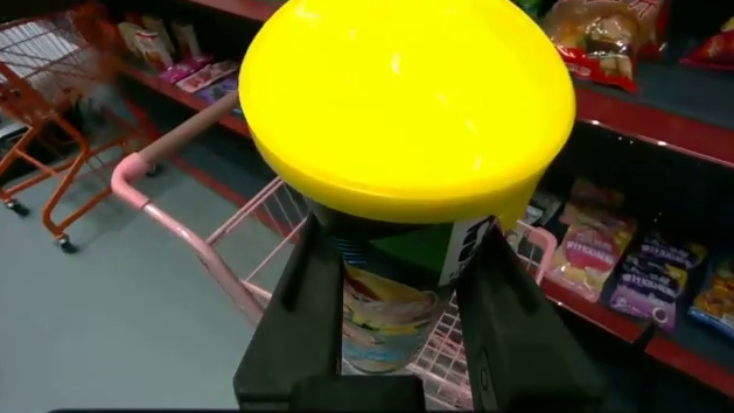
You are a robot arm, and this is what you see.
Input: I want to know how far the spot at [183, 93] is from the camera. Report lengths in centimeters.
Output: 138.7 centimeters
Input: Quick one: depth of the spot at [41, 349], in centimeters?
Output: 125.7 centimeters
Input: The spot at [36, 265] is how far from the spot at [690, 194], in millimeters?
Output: 2108 millimeters
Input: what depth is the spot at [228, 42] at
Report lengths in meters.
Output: 1.488 meters
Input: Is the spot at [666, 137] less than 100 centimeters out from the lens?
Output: Yes
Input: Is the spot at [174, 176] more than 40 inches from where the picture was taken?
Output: Yes
